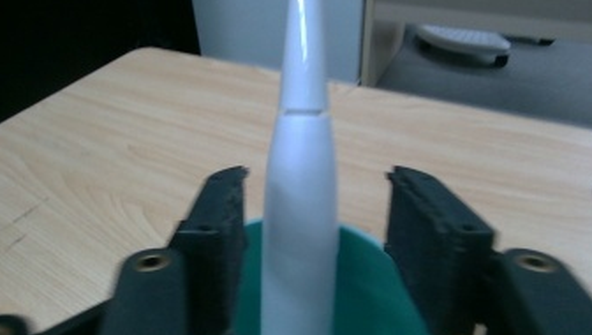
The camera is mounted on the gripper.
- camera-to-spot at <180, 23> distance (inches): 53.6
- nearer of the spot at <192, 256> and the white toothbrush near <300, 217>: spot at <192, 256>
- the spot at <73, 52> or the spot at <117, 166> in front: spot at <117, 166>
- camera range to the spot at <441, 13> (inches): 46.4
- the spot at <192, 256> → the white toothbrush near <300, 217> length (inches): 2.4
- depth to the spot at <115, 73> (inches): 18.6
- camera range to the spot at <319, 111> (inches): 4.8
